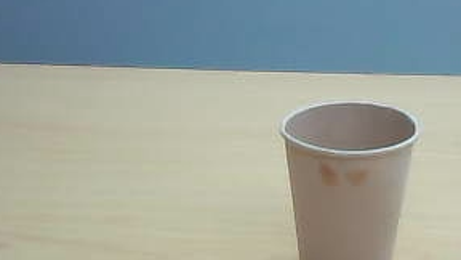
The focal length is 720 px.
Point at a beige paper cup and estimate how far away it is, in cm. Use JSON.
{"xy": [351, 211], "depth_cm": 37.8}
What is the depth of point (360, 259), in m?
0.398
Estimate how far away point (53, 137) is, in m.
0.615
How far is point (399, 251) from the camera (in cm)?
45.7
